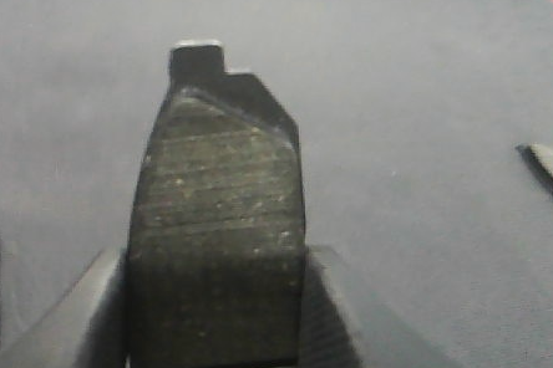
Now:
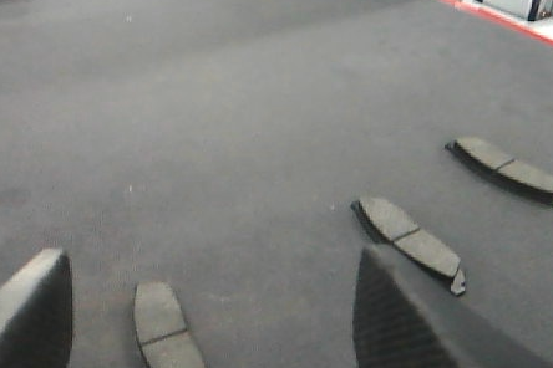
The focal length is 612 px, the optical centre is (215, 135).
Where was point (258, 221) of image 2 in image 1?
[321, 166]
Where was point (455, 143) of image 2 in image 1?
[528, 146]
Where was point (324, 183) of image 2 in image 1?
[391, 148]
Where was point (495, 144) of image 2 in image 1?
out of view
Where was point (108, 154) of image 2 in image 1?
hidden
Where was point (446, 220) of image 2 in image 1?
[498, 215]
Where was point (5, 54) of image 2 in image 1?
out of view
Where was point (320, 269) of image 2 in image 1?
[369, 225]
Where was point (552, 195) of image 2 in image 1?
out of view
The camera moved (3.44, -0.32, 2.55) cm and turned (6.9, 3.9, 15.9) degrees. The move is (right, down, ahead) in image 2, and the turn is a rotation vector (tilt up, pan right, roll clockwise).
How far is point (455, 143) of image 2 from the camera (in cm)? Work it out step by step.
Match in image 1: (528, 146)
Lens distortion: small
With the camera's turn undone = (528, 146) rotated by (-6.9, -3.9, -15.9) degrees = (479, 139)
Shift in x = 479 - 455 = 24 px
Pixels from centre = 479 - 215 = 264 px
Depth = (focal length * move right - pixels from centre * move ahead) / shift = (612 * 3.44 - 264 * 2.55) / 24 = (2105.28 - 673.2) / 24 = 1432.08 / 24 = 59.7 cm
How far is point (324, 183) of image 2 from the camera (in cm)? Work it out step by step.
Match in image 1: (391, 148)
Lens distortion: small
With the camera's turn undone = (391, 148) rotated by (-6.9, -3.9, -15.9) degrees = (355, 178)
Shift in x = 355 - 324 = 31 px
Pixels from centre = 355 - 215 = 140 px
Depth = (focal length * move right - pixels from centre * move ahead) / shift = (612 * 3.44 - 140 * 2.55) / 31 = (2105.28 - 357) / 31 = 1748.28 / 31 = 56.4 cm
